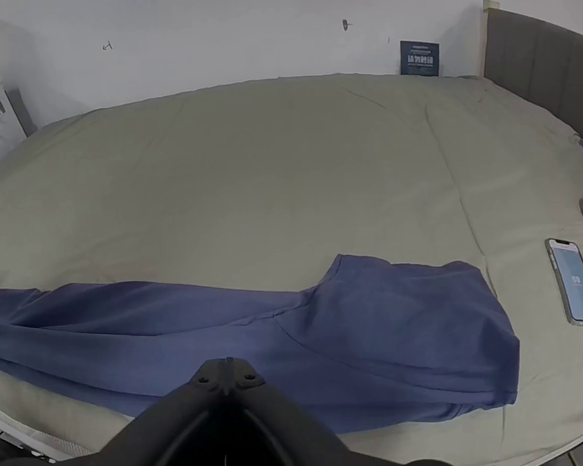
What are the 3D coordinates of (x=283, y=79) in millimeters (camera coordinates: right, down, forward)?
(-8, -542, 971)

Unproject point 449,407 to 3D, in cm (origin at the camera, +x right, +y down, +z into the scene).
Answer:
(15.0, 15.1, 21.8)

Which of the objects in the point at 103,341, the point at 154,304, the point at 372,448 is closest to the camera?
the point at 372,448

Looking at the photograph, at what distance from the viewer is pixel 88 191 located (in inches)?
20.15

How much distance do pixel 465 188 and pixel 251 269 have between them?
14.59 inches

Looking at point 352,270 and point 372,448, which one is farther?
point 352,270

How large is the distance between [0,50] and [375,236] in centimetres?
183.9

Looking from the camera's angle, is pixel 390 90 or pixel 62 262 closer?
pixel 62 262

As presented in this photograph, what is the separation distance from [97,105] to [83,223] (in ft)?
3.38

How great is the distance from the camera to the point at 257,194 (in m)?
0.46

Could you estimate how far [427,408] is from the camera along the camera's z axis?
0.22m

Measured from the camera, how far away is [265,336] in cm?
26.7

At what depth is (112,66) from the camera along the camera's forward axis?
992 millimetres

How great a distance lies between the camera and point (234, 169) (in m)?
0.52

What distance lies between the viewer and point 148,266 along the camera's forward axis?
1.183 feet

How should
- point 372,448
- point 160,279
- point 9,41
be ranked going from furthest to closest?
point 9,41, point 160,279, point 372,448

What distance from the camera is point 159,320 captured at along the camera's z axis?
282mm

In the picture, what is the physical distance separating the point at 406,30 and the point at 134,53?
1.10 metres

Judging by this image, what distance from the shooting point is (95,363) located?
0.23 meters

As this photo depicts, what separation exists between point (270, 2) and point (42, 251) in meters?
1.09

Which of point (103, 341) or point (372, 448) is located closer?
point (372, 448)

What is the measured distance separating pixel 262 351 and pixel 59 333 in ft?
0.74

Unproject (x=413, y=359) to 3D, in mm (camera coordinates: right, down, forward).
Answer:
(112, 109, 239)
